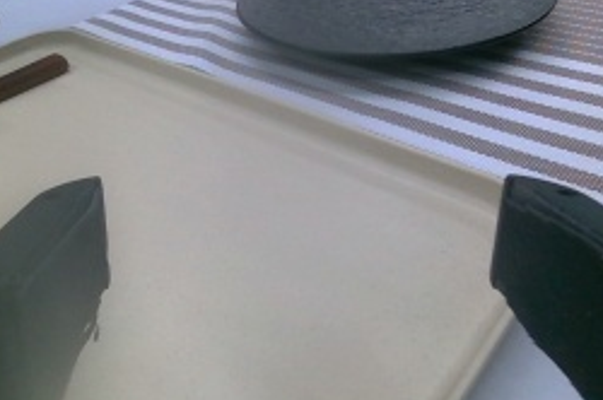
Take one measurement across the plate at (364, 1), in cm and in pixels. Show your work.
Actual size ~ 20.2 cm
Endpoints: (237, 1), (555, 1)
Apparent size = 555 - 237 = 318 px
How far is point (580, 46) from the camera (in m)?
0.31
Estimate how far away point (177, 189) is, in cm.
24.0
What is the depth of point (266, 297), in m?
0.18
